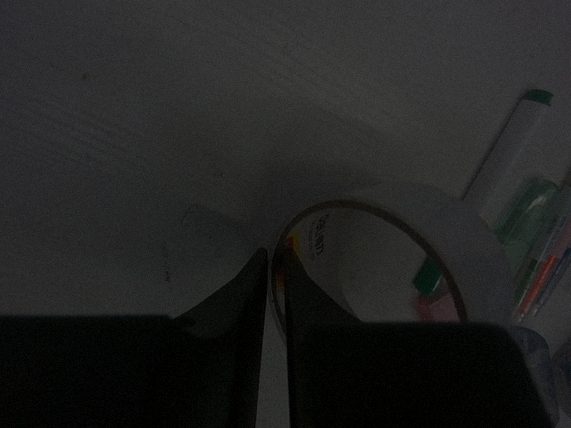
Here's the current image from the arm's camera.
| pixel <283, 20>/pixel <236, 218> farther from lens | Pixel <236, 218> |
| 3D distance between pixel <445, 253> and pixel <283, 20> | 10.7cm |
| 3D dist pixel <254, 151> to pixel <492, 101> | 12.4cm |
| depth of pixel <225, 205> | 15.8cm |
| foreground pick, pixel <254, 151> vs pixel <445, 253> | Pixel <445, 253> |
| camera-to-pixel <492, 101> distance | 17.4cm |
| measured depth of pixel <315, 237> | 15.4cm |
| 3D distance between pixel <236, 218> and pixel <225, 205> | 0.8cm |
